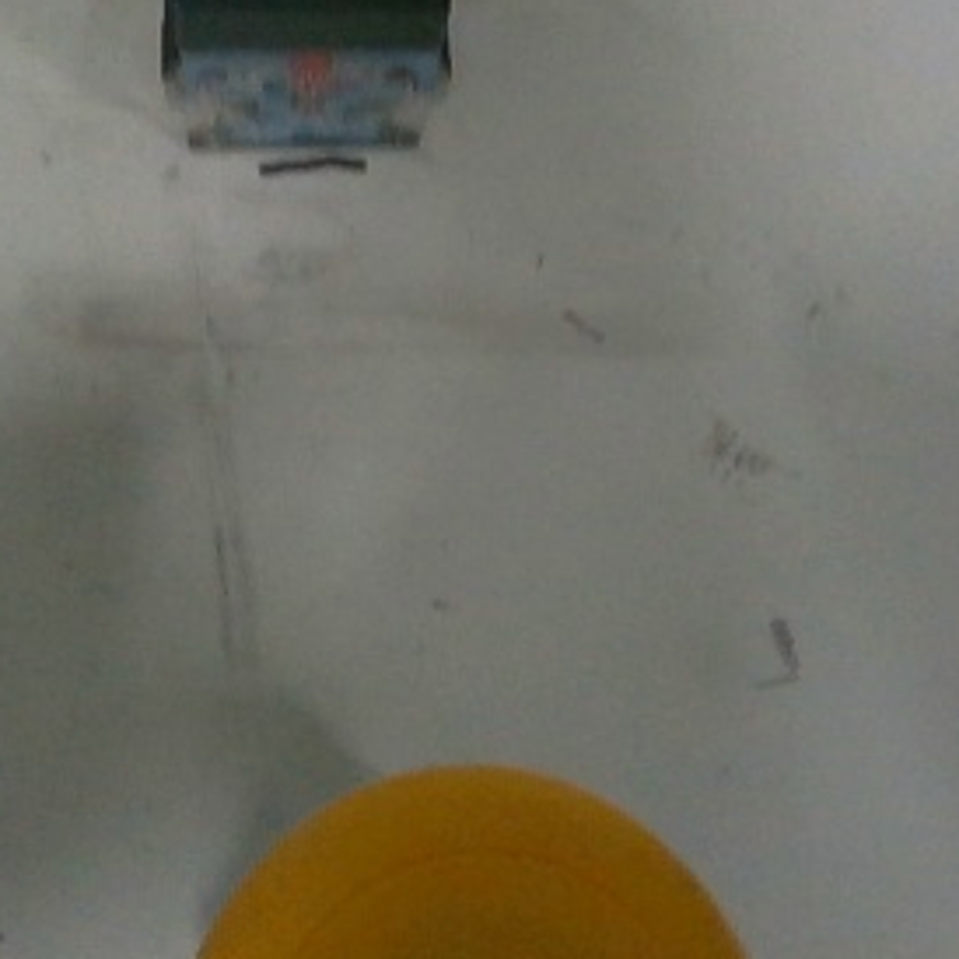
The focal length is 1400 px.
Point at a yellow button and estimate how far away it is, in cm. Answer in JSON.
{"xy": [477, 936], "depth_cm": 8.7}
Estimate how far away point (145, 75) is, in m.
0.200
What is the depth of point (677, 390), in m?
0.186
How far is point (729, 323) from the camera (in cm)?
19.0
